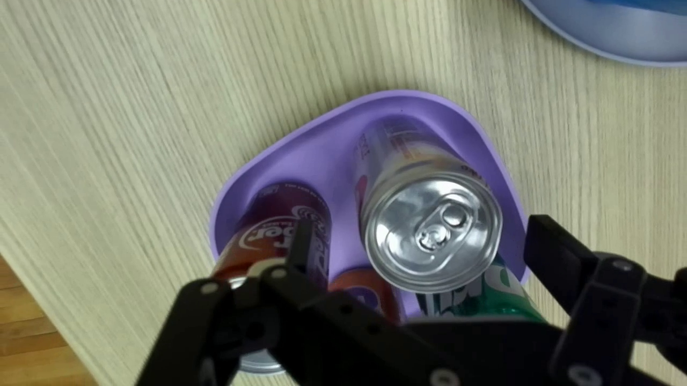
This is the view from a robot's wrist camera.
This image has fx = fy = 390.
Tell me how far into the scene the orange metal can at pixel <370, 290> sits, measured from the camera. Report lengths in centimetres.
About 25.8 centimetres

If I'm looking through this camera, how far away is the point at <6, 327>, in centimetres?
About 117.5 centimetres

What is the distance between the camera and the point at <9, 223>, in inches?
About 10.5 inches

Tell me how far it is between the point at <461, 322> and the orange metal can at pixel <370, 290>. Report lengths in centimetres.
About 16.4 centimetres

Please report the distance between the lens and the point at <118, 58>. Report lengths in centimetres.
About 22.7 centimetres

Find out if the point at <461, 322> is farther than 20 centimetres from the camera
No

